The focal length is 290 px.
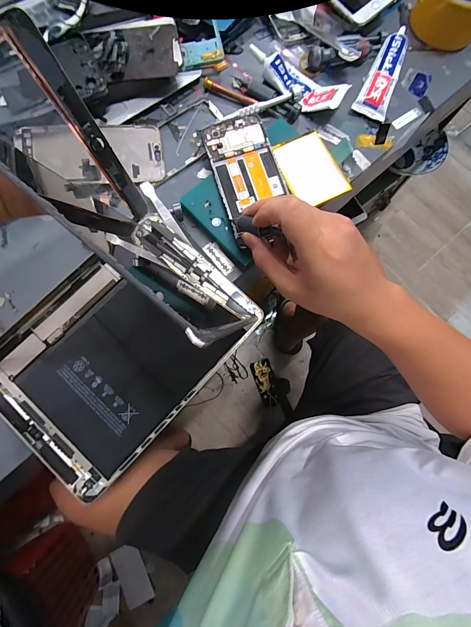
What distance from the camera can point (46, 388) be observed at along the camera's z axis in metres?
0.278

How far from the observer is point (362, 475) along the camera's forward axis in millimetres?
262

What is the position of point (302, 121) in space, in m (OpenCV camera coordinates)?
(0.086, -0.247, 0.376)

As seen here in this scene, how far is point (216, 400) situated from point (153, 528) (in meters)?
0.549

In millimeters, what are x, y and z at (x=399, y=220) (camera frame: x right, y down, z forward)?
(646, -368, 1148)

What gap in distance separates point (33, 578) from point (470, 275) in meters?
1.590

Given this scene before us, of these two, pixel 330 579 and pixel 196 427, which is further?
pixel 196 427

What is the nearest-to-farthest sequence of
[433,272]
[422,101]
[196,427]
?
1. [422,101]
2. [196,427]
3. [433,272]

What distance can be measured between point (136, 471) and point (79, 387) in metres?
0.280

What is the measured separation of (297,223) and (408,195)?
1207 millimetres

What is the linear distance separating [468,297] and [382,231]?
0.401m

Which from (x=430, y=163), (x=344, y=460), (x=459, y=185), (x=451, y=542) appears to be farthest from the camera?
(x=459, y=185)

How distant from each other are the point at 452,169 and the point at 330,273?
1439 mm

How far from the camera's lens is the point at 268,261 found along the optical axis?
0.272 metres

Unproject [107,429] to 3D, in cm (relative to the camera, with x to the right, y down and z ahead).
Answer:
(-11.9, 10.8, 27.3)

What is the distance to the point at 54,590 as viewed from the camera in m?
0.658

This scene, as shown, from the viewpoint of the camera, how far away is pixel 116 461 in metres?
0.267

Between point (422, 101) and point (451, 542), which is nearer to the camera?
point (451, 542)

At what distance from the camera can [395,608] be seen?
0.527ft

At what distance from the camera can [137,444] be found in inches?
10.68

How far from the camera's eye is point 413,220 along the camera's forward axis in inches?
45.46

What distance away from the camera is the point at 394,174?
0.794 meters

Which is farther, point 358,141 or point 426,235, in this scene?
point 426,235
